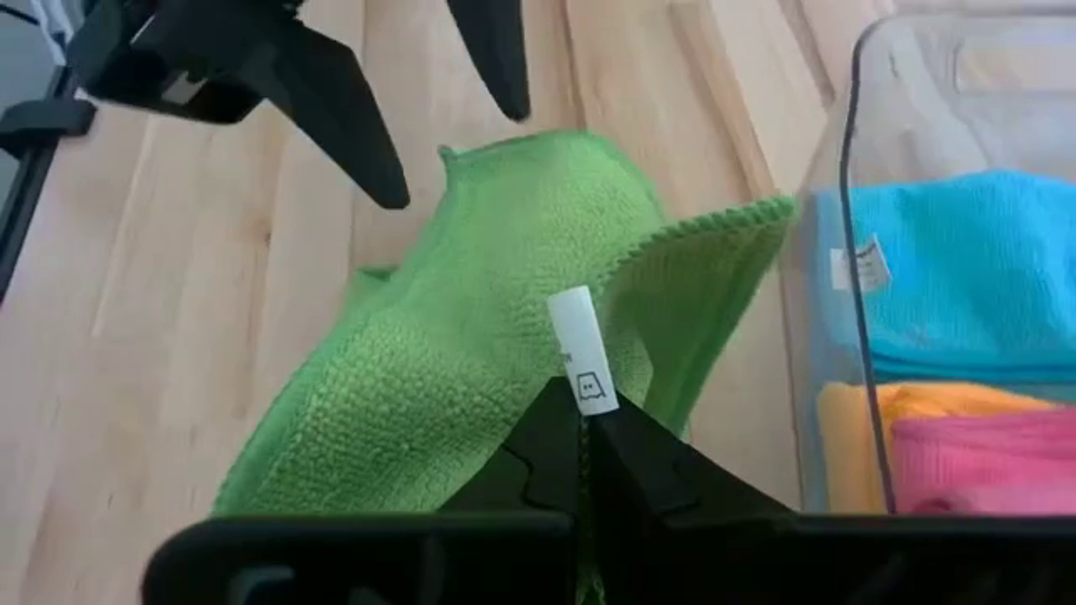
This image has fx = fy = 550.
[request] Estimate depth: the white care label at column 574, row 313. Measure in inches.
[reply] 3.7in
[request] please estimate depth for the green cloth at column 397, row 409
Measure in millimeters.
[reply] 111mm
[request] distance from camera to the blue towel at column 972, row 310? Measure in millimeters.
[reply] 215mm
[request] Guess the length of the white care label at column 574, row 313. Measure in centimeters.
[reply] 2.1cm
